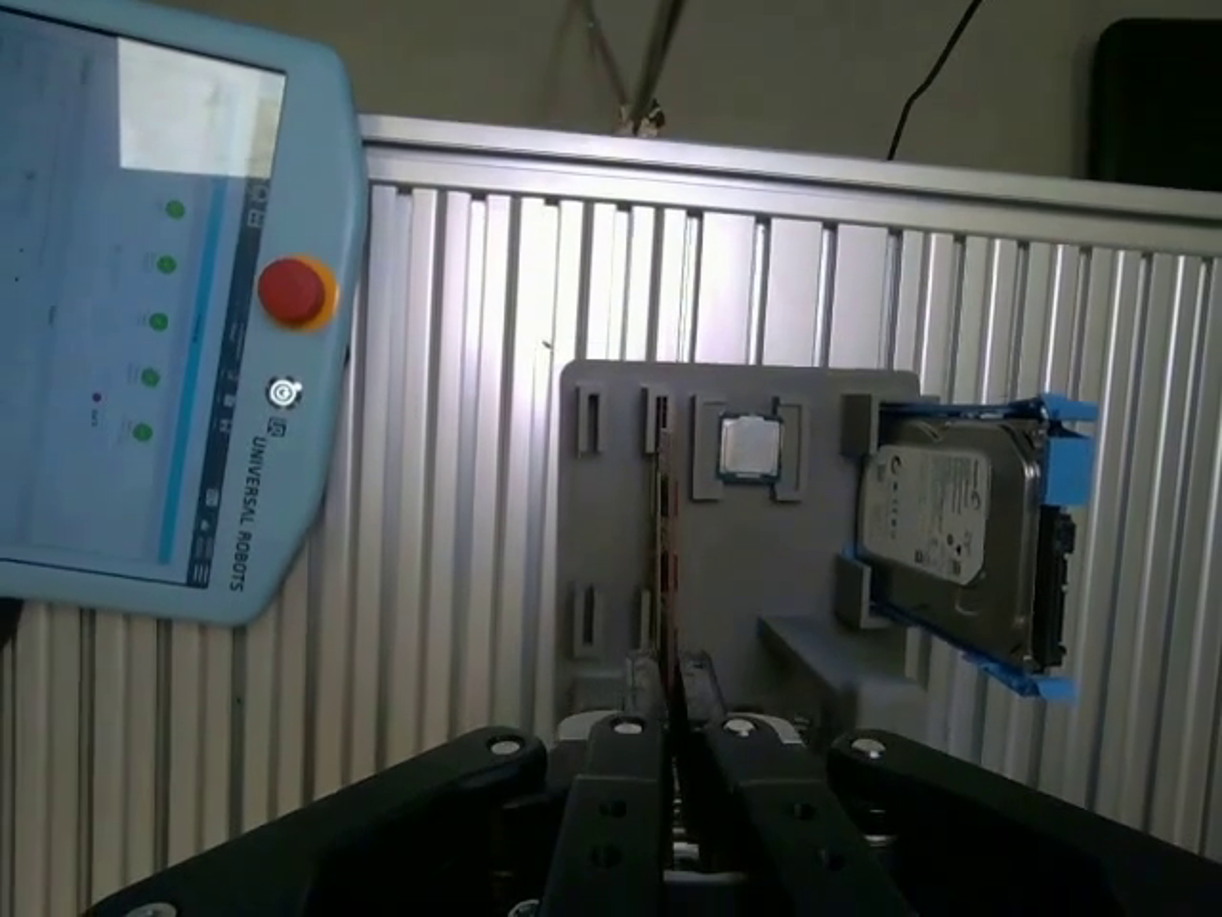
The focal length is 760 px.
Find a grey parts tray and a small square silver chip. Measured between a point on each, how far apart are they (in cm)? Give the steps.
Grey parts tray: pixel (611, 518), depth ≈ 42.2 cm
Small square silver chip: pixel (749, 447), depth ≈ 41.5 cm
Gap across the image ≈ 8.5 cm
Depth gap = 42.2 - 41.5 = 0.7 cm
Distance = √(gap across the image² + depth gap²) = √(8.5² + 0.7²) = 8.5 cm
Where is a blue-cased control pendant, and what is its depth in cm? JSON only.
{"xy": [151, 306], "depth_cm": 37.0}
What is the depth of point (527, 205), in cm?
41.1
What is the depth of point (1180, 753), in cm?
47.7
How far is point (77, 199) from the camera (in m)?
0.363
